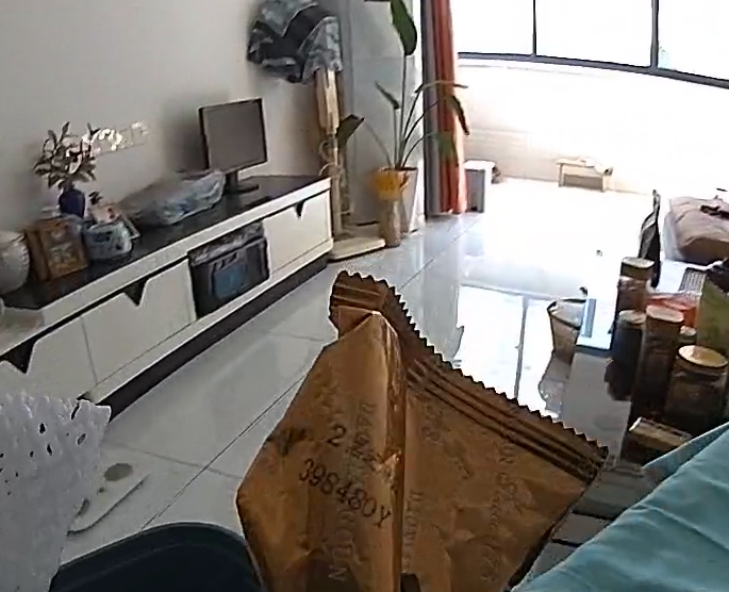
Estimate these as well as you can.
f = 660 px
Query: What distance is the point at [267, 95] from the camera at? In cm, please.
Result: 310.1cm
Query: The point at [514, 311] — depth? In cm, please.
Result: 257.8cm
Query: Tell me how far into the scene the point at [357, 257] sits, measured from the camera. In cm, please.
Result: 323.3cm
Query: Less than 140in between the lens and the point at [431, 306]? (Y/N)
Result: Y
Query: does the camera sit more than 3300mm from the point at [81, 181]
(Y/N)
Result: N
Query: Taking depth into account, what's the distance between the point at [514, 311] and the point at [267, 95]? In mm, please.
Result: 1579mm
